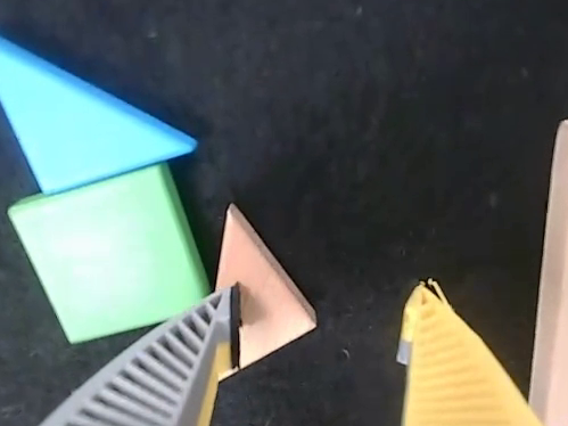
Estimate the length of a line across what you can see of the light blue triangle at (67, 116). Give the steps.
Real size ≈ 2.2 cm
Edge pixels: (36, 177), (86, 82)
Size in pixels = √((86 - 36)² + (177 - 82)²) = 107 px
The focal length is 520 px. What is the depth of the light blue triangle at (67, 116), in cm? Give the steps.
Depth = focal length × real size / size in pixels = 520 × 2.2 / 107 = 10.7 cm
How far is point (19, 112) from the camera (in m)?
0.103
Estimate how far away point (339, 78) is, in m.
0.108
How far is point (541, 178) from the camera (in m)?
0.115
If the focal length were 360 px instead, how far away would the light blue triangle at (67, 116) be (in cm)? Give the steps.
Depth = focal length × real size / size in pixels = 360 × 2.2 / 107 = 7.4 cm
